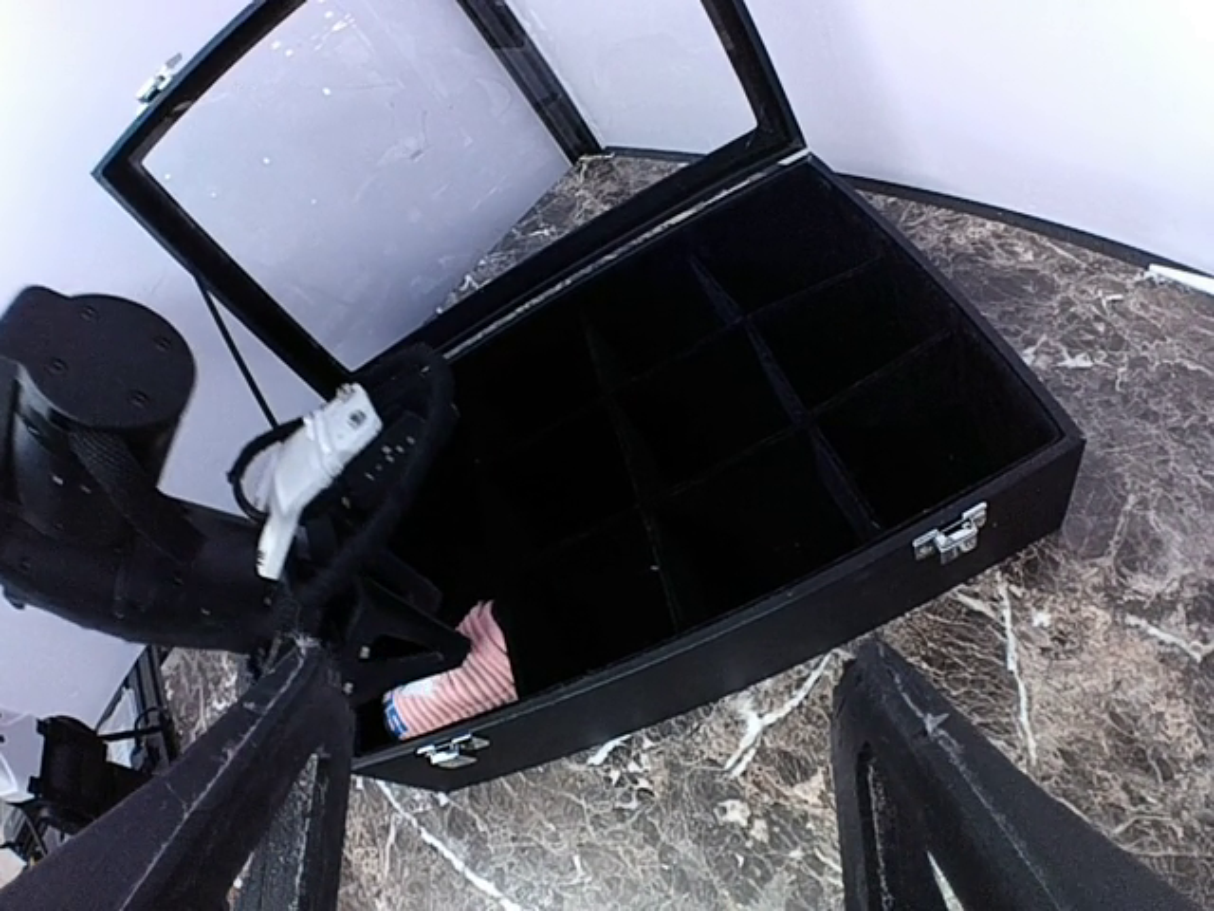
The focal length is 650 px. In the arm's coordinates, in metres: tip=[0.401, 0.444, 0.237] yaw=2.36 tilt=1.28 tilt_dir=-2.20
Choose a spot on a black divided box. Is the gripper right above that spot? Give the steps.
Black divided box: pixel (647, 507)
Going straight down, the gripper lands at: (830, 805)
Offset right in the picture ~ -0.057 m
Offset up in the picture ~ 0.136 m
Picture right, in the arm's axes = (cos(yaw), sin(yaw)) = (cos(2.36), sin(2.36)) = (-0.710, 0.704)
Picture up, in the arm's axes = (-sin(yaw), cos(yaw)) = (-0.704, -0.710)
Move = offset right * picture right + offset up * picture up = -0.057 * (-0.710, 0.704) + 0.136 * (-0.704, -0.710) = (-0.055, -0.137) m
New position = tip + move = (0.401, 0.444) + (-0.055, -0.137) = (0.346, 0.307) m
Length of the move = sqrt((-0.055)**2 + (-0.137)**2) = 0.148 m
Lined up (within 0.02 m)? 0.148 >= 0.02, so no
